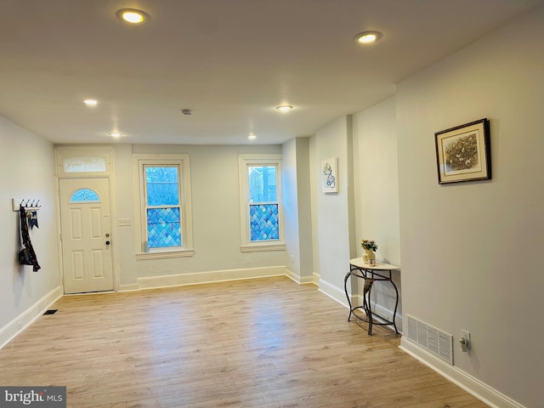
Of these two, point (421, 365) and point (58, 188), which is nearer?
point (421, 365)

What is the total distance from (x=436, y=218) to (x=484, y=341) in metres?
0.92

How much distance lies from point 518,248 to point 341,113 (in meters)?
2.72

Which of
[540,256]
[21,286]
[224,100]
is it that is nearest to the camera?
[540,256]

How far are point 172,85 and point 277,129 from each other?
2381mm

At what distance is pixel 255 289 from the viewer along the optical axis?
5746mm

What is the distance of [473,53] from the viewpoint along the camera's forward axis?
95.9 inches

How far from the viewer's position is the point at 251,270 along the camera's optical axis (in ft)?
21.5

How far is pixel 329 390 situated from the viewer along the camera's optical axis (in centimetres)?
268

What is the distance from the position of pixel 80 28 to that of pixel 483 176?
2631 mm

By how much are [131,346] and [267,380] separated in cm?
159

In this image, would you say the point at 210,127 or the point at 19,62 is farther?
the point at 210,127

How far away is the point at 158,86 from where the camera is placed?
3082 mm

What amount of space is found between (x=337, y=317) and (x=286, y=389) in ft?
5.66

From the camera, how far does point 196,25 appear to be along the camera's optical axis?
202 centimetres

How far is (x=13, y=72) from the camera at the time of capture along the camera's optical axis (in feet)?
8.68

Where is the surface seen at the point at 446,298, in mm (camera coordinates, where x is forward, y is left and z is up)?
(2764, -1350, -732)

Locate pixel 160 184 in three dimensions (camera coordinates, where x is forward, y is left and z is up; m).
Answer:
(6.25, 1.95, 0.35)

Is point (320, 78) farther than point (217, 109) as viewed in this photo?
No

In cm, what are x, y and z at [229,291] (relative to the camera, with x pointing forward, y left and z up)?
(563, 68, -139)

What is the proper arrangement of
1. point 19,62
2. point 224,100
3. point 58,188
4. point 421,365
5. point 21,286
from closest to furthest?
1. point 19,62
2. point 421,365
3. point 224,100
4. point 21,286
5. point 58,188

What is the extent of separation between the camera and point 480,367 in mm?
2490

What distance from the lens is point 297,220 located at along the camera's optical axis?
6094 millimetres
